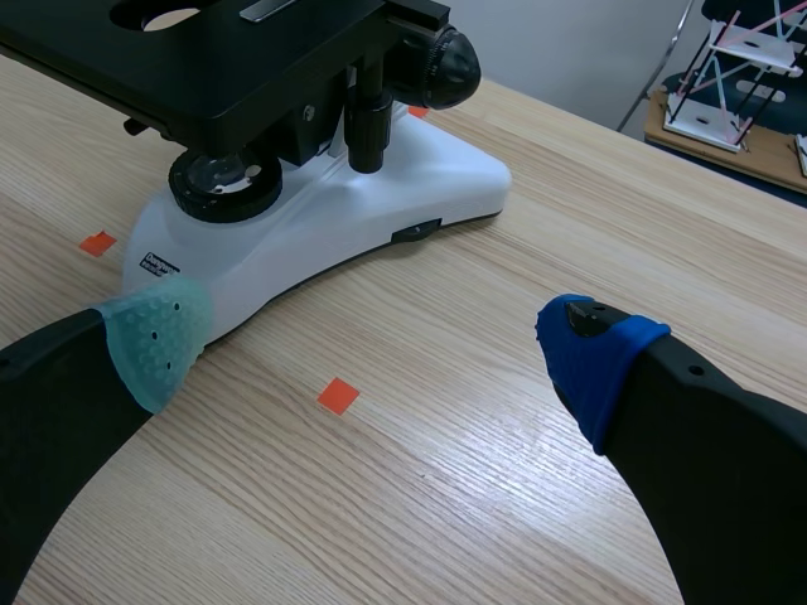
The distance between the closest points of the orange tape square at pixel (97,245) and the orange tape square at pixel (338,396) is 19.5 cm.
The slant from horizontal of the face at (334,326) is 0°.
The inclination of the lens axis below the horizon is 54°.
